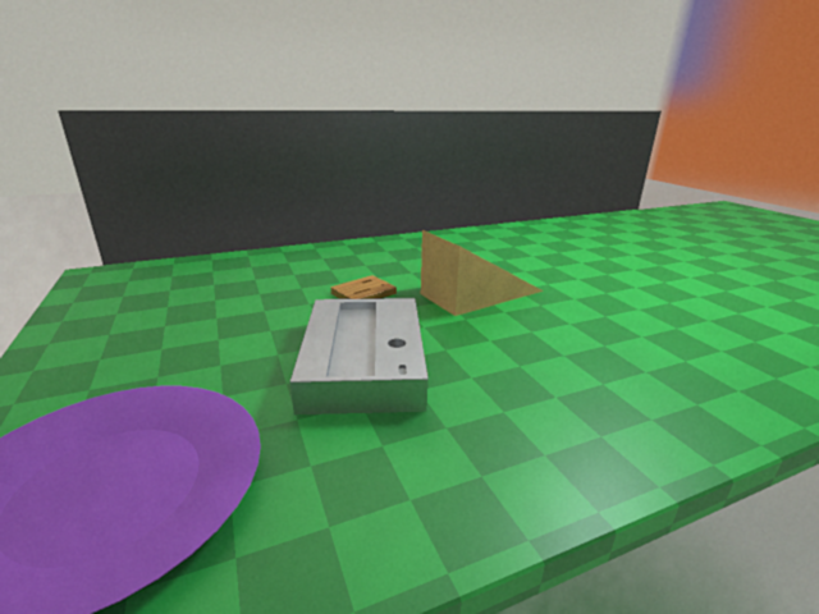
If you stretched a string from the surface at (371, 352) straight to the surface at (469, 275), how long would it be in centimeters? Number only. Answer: 17.5
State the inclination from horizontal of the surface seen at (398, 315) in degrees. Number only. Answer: 0
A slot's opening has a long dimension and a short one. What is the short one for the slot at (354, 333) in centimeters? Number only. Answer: 4.0
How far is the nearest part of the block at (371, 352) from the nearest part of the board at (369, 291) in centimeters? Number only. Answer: 4.9
